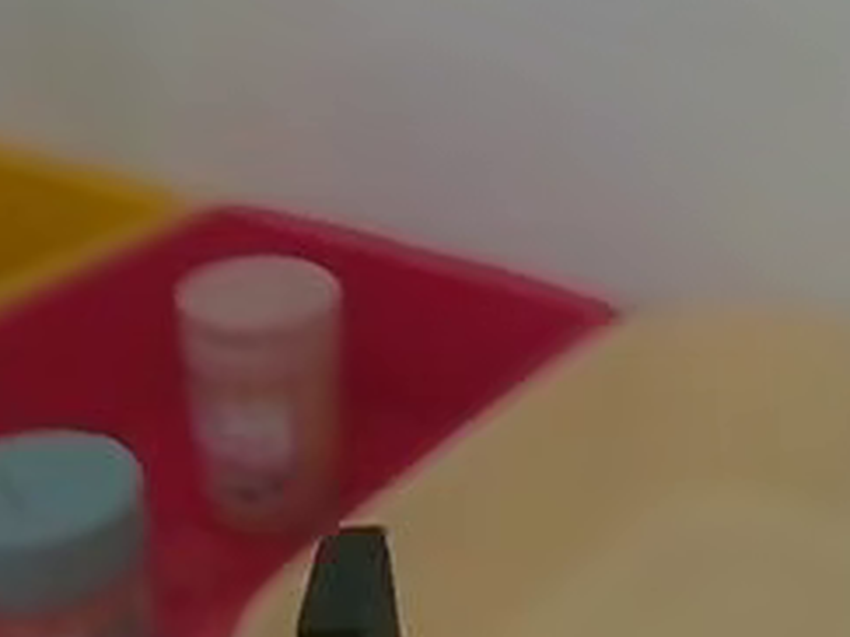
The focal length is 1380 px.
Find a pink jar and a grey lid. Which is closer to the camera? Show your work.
Pink jar: pixel (257, 316), depth ≈ 42.1 cm
Grey lid: pixel (33, 516), depth ≈ 32.0 cm
Comparison: 32.0 < 42.1
Closer: grey lid
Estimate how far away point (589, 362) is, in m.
0.43
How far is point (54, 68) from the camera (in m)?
0.56
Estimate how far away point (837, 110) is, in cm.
44.0
